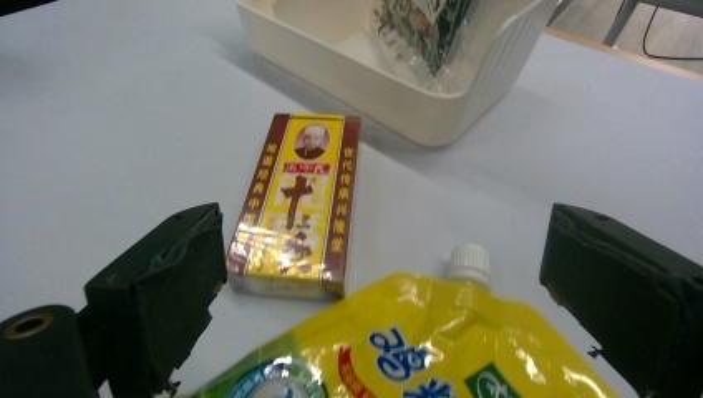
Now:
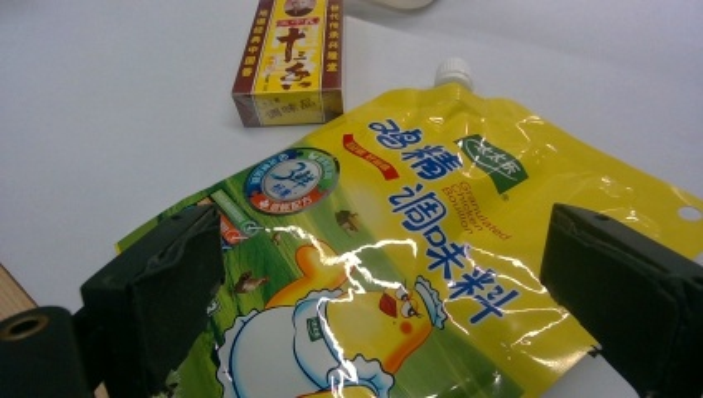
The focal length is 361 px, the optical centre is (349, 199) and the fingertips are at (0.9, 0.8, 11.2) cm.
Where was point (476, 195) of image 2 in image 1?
out of view
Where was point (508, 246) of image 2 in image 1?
out of view
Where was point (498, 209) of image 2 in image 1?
out of view
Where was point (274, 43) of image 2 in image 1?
[277, 198]
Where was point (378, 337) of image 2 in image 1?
out of view
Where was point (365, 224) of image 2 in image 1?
out of view
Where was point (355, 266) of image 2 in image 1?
out of view
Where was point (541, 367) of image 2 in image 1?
out of view
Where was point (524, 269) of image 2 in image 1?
out of view
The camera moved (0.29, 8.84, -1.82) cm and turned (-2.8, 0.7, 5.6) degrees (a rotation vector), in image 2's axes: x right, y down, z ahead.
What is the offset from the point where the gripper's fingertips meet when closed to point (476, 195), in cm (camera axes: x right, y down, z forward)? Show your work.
Match in image 1: out of view, so can't triangulate
Depth by eye ~ 15.2 cm
Right of the camera = (x - centre x) * depth / focal length = (476 - 349) * 15.2 / 361 = 5.3 cm
Down from the camera = (y - centre y) * depth / focal length = (195 - 199) * 15.2 / 361 = -0.2 cm
Offset = (right, down, depth) - fingertips = (5.3, -0.2, 15.2) - (0.9, 0.8, 11.2) = (4.4, -1.0, 4.0) cm
Between the fingers? no
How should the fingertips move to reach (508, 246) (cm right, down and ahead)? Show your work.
Match in image 1: out of view, so can't triangulate
Depth by eye ~ 14.2 cm
Right of the camera = (x - centre x) * depth / focal length = (508 - 349) * 14.2 / 361 = 6.3 cm
Down from the camera = (y - centre y) * depth / focal length = (246 - 199) * 14.2 / 361 = 1.8 cm
Offset = (right, down, depth) - fingertips = (6.3, 1.8, 14.2) - (0.9, 0.8, 11.2) = (5.4, 1.0, 3.0) cm
Between the fingers? no
